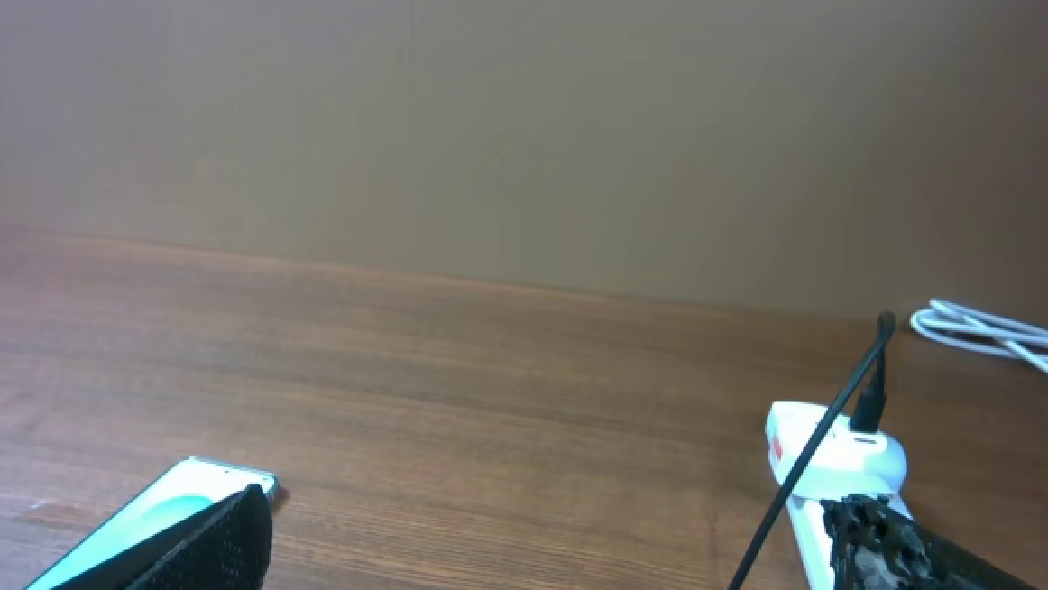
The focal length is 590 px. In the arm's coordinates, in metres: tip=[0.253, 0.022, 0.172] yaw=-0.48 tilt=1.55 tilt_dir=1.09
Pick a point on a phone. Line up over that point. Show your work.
Phone: at (201, 480)
Spot straight below the gripper: below the picture
Gap right in the picture ≈ -0.193 m
Gap up in the picture ≈ 0.191 m
Picture right, in the arm's axes = (cos(yaw), sin(yaw)) = (cos(-0.48), sin(-0.48)) = (0.887, -0.462)
Picture up, in the arm's axes = (-sin(yaw), cos(yaw)) = (0.462, 0.887)
Move = gap right × picture right + gap up × picture up = -0.193 × (0.887, -0.462) + 0.191 × (0.462, 0.887) = (-0.083, 0.259) m
Target = tip + move = (0.253, 0.022) + (-0.083, 0.259) = (0.170, 0.281) m
Length of the move = √((-0.083)² + 0.259²) = 0.272 m
Lined up already (within 0.02 m)? 0.272 ≥ 0.02, so no
